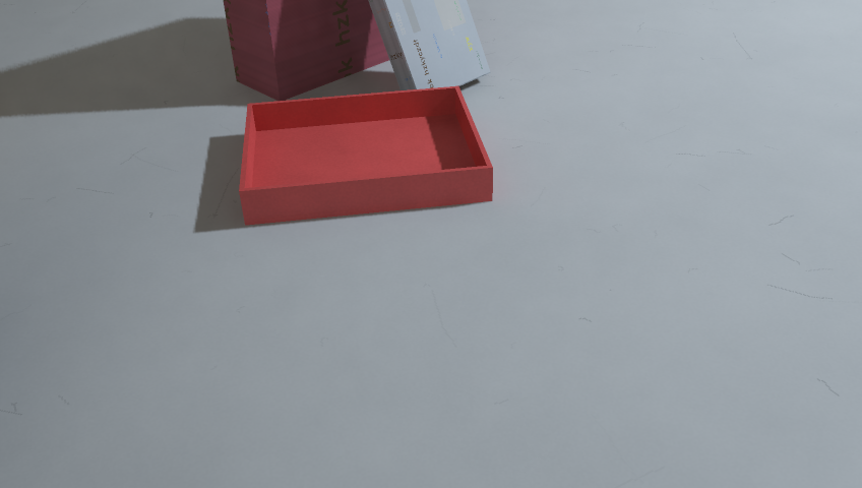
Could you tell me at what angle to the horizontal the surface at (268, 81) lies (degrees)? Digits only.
90
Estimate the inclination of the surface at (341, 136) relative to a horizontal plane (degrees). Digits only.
0
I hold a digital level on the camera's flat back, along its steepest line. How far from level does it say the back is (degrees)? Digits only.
56
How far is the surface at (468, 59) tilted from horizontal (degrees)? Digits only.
64
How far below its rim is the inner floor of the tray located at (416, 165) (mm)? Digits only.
11
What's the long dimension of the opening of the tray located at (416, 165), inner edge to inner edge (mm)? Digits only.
75
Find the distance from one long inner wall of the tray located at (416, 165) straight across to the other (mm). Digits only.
62
